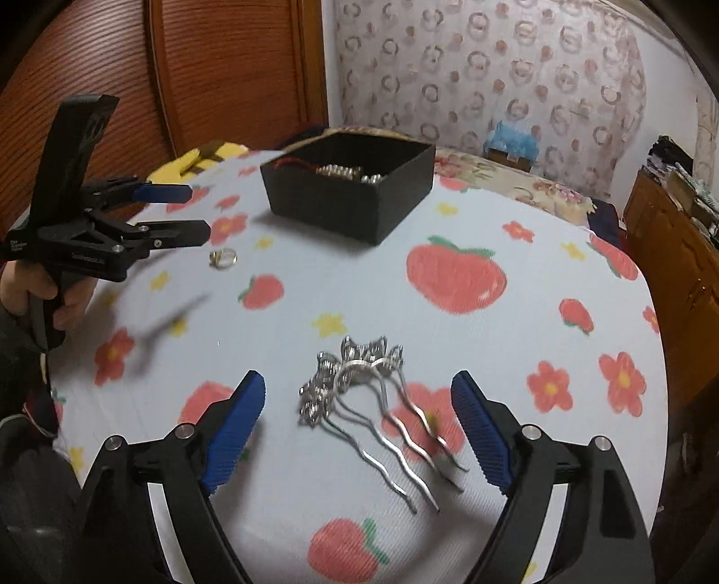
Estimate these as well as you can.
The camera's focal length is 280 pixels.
Which is closest to the camera between the point at (364, 453) and the point at (265, 233)?
A: the point at (364, 453)
B: the point at (265, 233)

A

Which is closest to the camera between the point at (308, 524) and the point at (505, 225)?
A: the point at (308, 524)
B: the point at (505, 225)

A

Which is closest to the camera between the point at (277, 515) and the point at (242, 325)?
A: the point at (277, 515)
B: the point at (242, 325)

A

Distance from the point at (265, 233) to the point at (242, 325)?
A: 60 mm
B: 109 mm

B

How far from the camera would you say the point at (415, 226) is?
A: 160 mm
B: 241 mm

B

Find the distance between the point at (308, 524) and the point at (364, 453).
A: 6 mm
B: 24 mm
C: 12 mm
D: 46 mm

D

Can you estimate how far the point at (505, 225) is from the point at (415, 226)?
A: 54 mm
B: 96 mm

B

